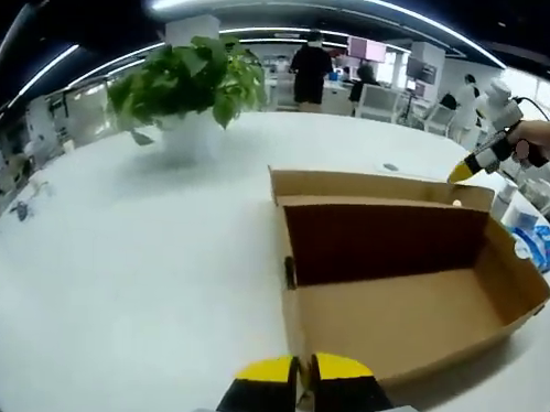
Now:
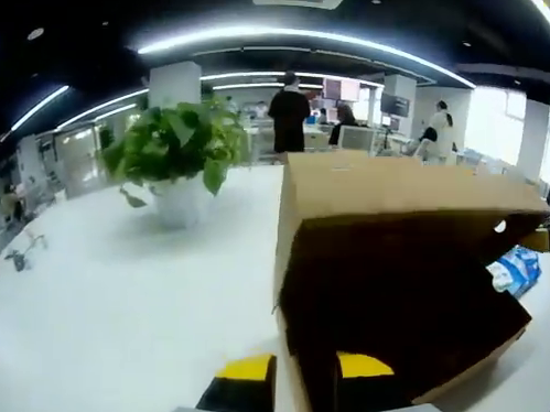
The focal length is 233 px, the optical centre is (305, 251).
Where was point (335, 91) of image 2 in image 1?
[360, 51]
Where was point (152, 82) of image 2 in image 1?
[168, 35]
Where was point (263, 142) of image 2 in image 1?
[283, 94]
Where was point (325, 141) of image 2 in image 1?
[346, 97]
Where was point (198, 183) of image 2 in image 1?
[209, 118]
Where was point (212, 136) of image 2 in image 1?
[226, 73]
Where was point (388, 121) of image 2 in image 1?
[413, 86]
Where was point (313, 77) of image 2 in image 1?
[338, 36]
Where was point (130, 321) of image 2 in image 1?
[123, 256]
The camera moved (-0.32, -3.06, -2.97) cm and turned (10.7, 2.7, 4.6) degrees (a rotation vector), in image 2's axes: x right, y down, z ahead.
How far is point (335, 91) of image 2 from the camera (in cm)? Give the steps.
Same point in image 1: (360, 51)
Lens distortion: too large to triangulate
Depth by eye ≈ 277.2 cm
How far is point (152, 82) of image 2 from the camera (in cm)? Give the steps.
Same point in image 1: (168, 35)
Lens distortion: too large to triangulate
Depth by eye ≈ 330.4 cm
